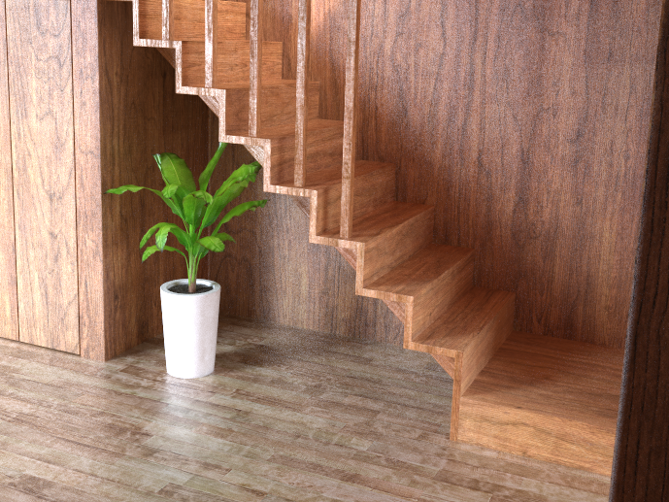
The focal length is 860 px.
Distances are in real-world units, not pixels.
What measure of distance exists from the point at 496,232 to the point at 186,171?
1.40 meters

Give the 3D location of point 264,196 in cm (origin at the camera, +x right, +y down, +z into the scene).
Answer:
(-35, -27, 432)

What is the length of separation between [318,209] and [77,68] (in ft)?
4.01

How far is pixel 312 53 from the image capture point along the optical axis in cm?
404

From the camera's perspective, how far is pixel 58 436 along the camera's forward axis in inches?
125

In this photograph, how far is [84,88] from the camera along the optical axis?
142 inches

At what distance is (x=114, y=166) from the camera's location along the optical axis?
147 inches

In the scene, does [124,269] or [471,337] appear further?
[124,269]

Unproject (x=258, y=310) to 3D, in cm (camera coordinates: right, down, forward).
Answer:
(-39, 30, 448)

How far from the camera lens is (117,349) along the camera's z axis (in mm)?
3946

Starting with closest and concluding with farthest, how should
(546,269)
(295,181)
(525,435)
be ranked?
(525,435), (295,181), (546,269)

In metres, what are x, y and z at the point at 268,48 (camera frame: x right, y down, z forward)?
(-0.31, -0.95, 3.98)

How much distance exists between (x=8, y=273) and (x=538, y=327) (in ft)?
7.97

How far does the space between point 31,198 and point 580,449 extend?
8.31 feet

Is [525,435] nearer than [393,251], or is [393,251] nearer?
[525,435]

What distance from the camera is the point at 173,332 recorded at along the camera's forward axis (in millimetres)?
3670

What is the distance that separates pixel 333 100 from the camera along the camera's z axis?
405cm

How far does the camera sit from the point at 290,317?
173 inches

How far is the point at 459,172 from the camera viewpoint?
386 centimetres

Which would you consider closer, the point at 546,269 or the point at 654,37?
the point at 654,37

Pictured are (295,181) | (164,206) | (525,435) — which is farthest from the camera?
(164,206)

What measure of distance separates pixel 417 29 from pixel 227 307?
175cm

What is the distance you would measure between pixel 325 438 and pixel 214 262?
1.57 metres
